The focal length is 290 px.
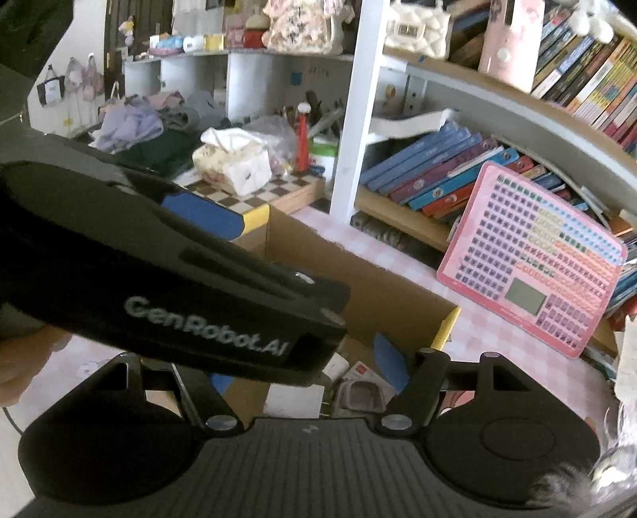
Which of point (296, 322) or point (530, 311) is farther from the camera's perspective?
point (530, 311)

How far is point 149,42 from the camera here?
2.517ft

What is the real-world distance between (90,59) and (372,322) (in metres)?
2.644

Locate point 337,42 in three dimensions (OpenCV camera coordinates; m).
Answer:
(0.054, -0.395, 0.418)

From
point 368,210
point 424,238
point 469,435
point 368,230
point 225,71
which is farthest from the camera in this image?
point 225,71

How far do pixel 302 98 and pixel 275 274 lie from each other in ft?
2.826

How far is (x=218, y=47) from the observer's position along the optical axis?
627 mm

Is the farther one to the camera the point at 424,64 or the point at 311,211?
the point at 311,211

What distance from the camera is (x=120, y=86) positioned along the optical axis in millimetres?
1512

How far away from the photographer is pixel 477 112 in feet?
1.685

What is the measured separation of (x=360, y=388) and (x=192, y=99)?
2.185ft

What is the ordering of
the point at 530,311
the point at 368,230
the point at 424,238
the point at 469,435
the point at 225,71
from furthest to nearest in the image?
the point at 225,71
the point at 368,230
the point at 424,238
the point at 530,311
the point at 469,435

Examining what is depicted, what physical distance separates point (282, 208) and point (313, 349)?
1.560ft

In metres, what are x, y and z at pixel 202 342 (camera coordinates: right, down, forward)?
(-0.019, 0.014, 0.052)

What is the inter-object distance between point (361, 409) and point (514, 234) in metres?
0.355

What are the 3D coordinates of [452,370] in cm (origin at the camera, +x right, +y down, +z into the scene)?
(4.6, 3.3, 8.3)

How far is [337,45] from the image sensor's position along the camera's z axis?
42.2 cm

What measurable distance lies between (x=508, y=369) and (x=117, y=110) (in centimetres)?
81.5

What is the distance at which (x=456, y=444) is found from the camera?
4.7 centimetres

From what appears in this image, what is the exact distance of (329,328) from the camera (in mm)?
65

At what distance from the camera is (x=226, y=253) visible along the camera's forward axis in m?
0.074

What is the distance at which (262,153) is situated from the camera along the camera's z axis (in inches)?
18.81

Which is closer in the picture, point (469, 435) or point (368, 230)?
point (469, 435)
